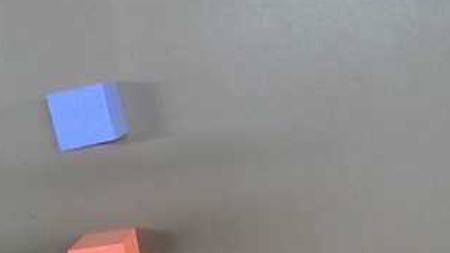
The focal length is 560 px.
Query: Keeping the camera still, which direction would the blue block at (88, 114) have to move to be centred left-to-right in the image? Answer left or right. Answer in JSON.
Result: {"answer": "right"}
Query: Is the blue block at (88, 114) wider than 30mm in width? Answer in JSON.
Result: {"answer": true}
